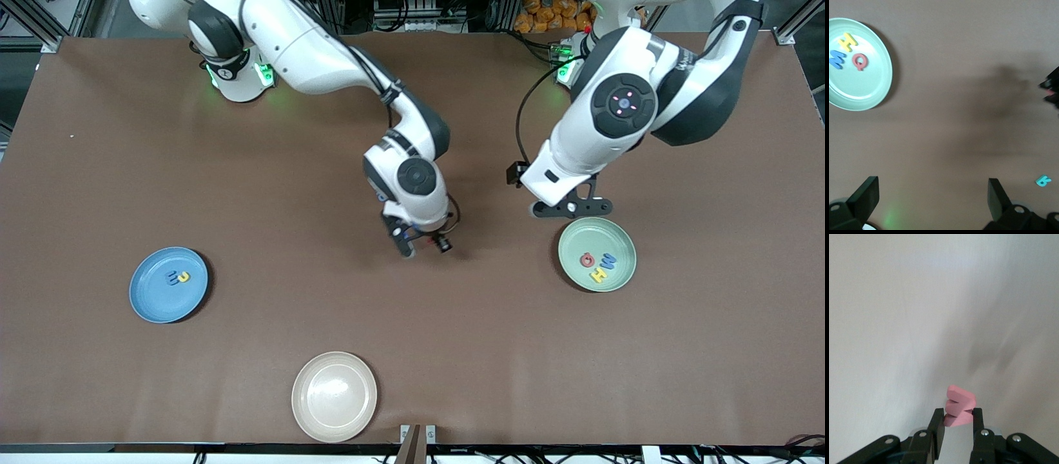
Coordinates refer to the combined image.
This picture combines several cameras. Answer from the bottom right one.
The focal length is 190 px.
**would the pink zigzag letter at 959,400 be more than 4.1 cm across
A: Yes
B: No**
B

